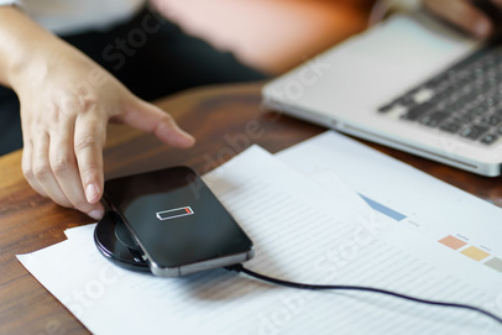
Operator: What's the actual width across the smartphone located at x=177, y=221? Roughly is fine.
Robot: 8 cm
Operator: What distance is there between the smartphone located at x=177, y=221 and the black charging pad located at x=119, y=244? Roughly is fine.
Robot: 5 cm
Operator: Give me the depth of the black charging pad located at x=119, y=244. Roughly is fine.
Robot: 83 cm
